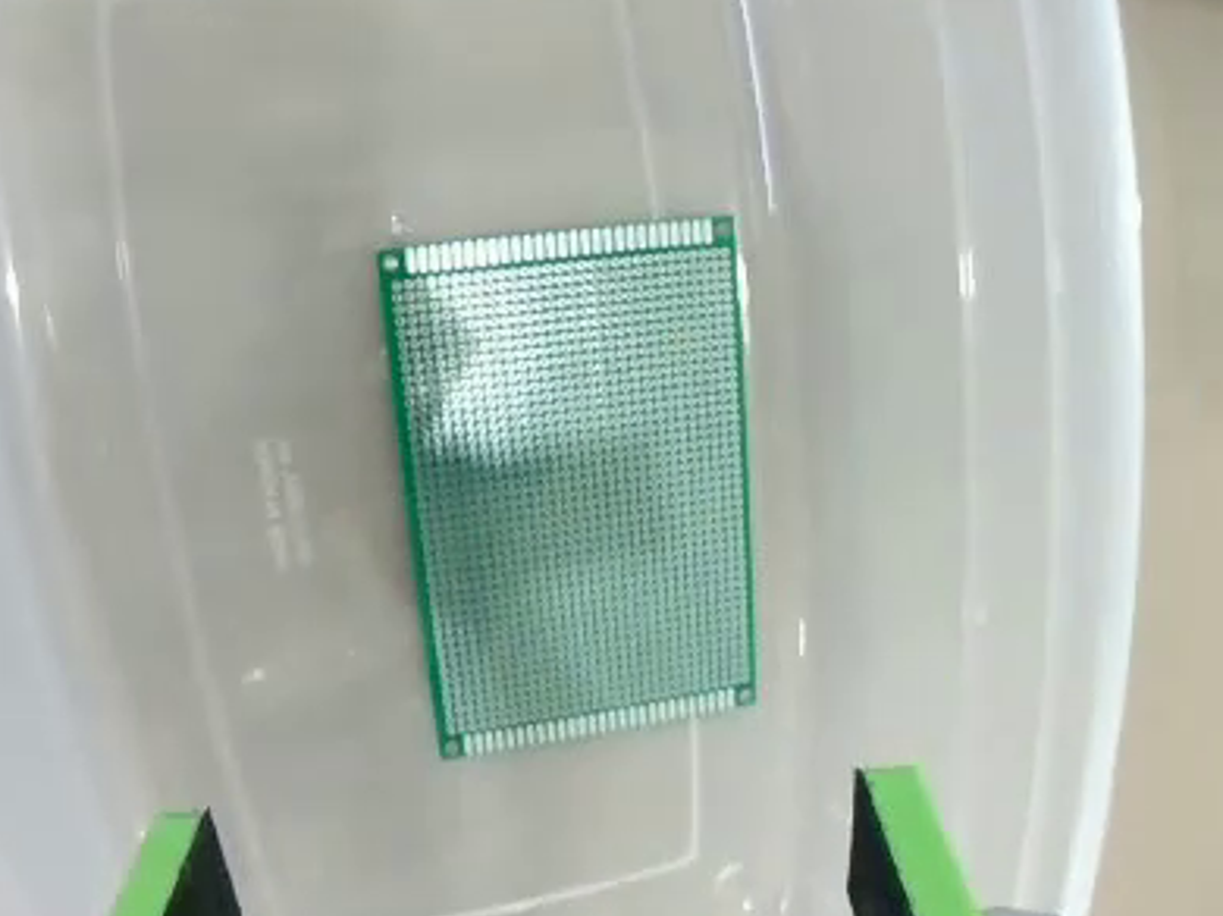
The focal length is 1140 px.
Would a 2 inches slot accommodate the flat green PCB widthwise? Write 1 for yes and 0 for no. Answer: 0
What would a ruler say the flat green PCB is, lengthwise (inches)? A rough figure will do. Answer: Roughly 5 inches
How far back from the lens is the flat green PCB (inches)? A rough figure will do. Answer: Roughly 10 inches
